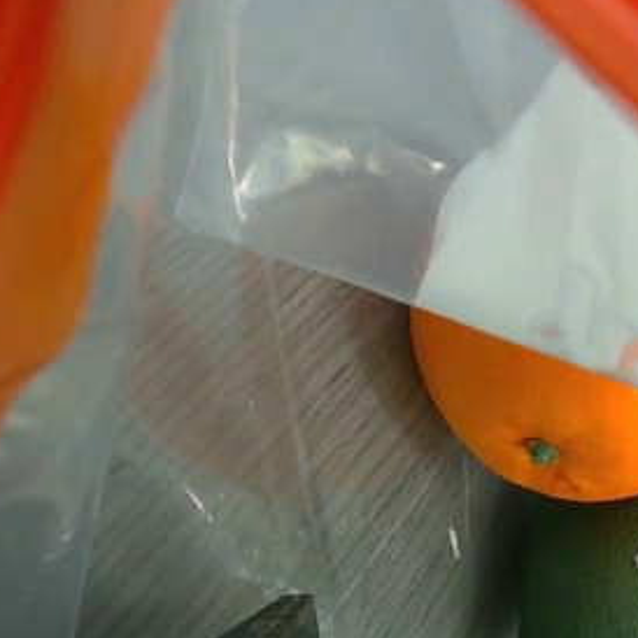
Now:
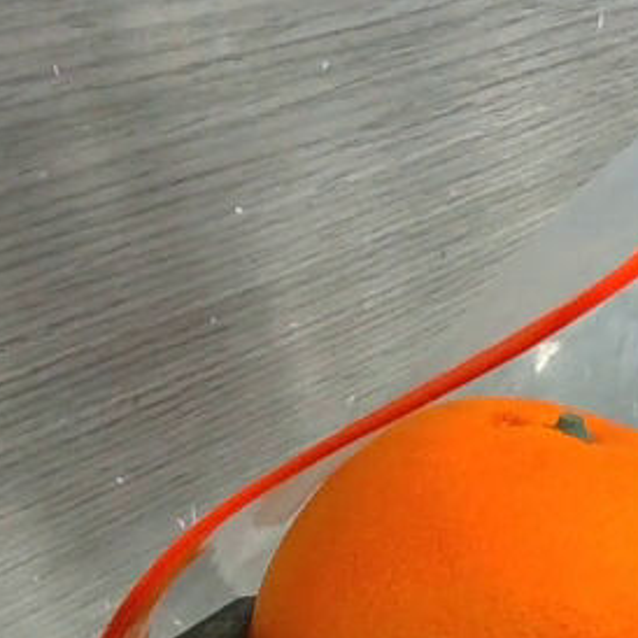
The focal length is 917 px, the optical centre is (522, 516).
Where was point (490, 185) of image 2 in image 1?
out of view
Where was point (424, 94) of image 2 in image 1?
out of view
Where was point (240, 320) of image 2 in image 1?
out of view
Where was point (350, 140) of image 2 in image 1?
out of view
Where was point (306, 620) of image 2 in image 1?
moved
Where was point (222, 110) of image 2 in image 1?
out of view
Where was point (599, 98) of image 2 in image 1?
out of view
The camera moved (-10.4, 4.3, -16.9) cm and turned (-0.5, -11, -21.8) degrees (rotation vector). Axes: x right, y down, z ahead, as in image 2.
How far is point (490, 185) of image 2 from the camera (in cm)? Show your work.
Same point in image 1: out of view, so can't triangulate
Depth ≈ 21.4 cm
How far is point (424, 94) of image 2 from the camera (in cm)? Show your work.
Same point in image 1: out of view, so can't triangulate
Depth ≈ 19.2 cm
